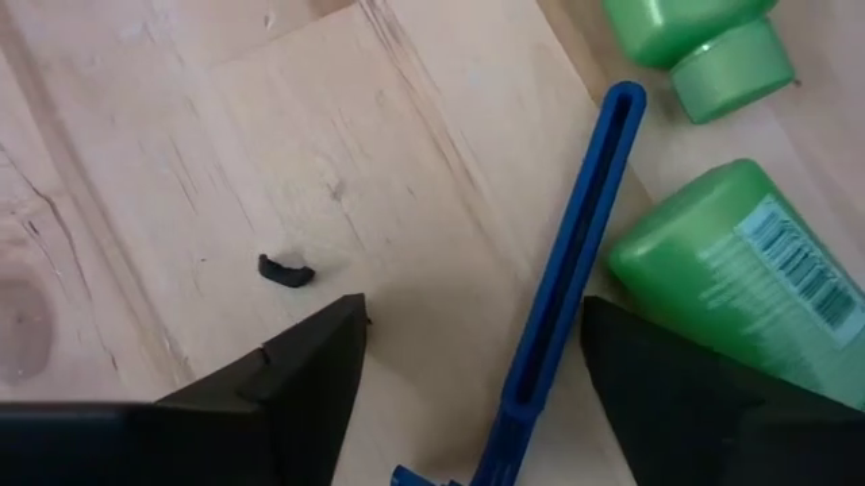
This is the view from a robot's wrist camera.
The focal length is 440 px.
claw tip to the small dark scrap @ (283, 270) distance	1.9 inches
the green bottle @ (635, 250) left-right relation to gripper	Right
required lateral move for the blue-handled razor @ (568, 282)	Right
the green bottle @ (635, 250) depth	3.2 inches
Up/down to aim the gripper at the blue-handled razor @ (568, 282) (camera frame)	Up
